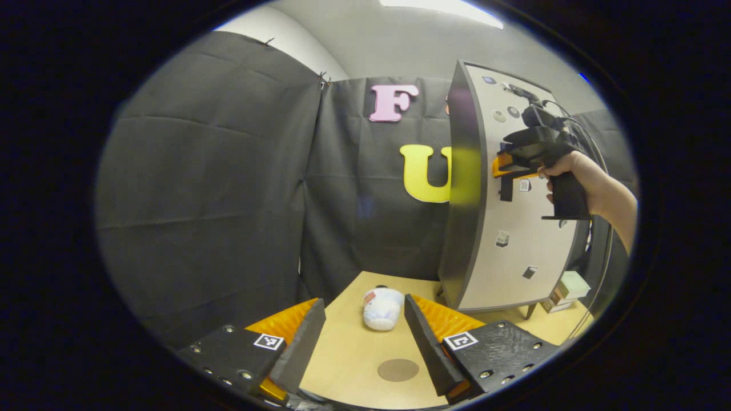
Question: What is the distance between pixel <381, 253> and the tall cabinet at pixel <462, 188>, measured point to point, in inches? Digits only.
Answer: 22.6

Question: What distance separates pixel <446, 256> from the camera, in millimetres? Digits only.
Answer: 632

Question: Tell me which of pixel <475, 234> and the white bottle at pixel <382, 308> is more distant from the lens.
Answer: white bottle at pixel <382, 308>

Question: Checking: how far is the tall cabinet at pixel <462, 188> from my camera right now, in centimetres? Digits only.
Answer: 51.0

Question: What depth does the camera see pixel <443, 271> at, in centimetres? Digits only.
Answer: 62.6

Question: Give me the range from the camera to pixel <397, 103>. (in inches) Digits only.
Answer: 34.7

